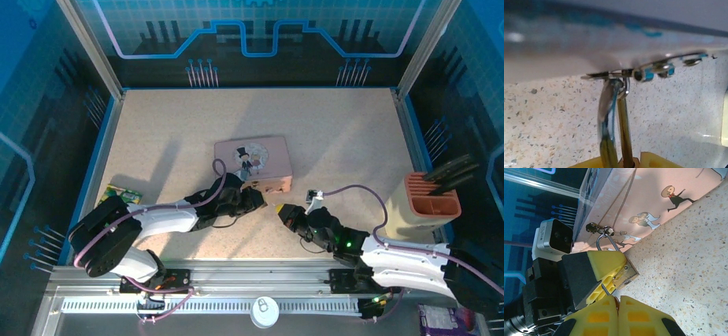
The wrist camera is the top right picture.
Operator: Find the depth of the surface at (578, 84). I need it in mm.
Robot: 158 millimeters
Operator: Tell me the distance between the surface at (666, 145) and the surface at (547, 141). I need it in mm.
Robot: 164 millimeters
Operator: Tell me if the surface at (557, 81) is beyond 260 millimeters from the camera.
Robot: nope
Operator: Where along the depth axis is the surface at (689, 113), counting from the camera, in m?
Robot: 0.306 meters
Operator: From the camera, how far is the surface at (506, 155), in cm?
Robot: 12.3 centimeters
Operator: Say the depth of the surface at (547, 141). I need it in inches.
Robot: 5.6 inches
